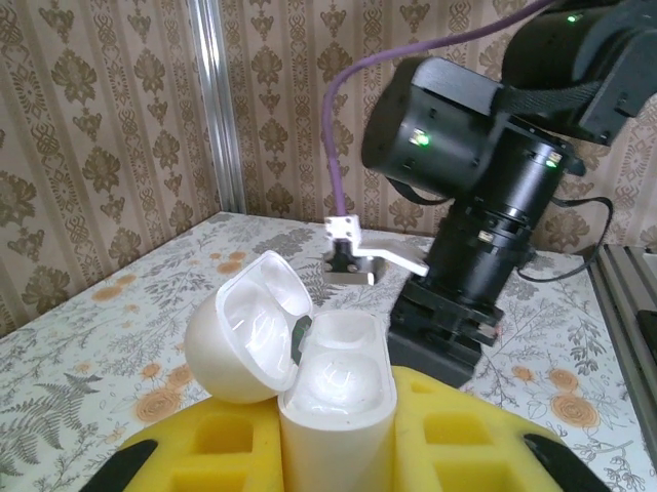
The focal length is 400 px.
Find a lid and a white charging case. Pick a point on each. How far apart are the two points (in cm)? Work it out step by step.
Lid: at (240, 343), depth ≈ 6.8 cm
White charging case: at (336, 397), depth ≈ 7.0 cm
Difference in the image plane ≈ 1.9 cm
Depth difference = 7.0 - 6.8 = 0.2 cm
Straight-line distance = √(difference in the image plane² + depth difference²) = √(1.9² + 0.2²) = 1.9 cm
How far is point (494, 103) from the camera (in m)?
0.215
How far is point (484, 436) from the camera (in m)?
0.067
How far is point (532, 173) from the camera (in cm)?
23.5
